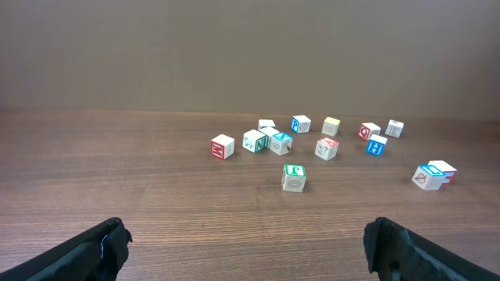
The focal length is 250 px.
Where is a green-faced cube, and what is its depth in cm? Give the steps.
Location: (294, 177)
Edges: (293, 191), (295, 164)
Span in pixels = sqrt((295 - 293)^2 + (191 - 164)^2) = 27 px
Actual span: about 4.0 cm
Depth = focal length * actual span / span in pixels = 250 * 4.0 / 27 = 37.0 cm
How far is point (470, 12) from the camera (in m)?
0.573
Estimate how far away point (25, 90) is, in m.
0.541
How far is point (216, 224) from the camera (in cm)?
31.9
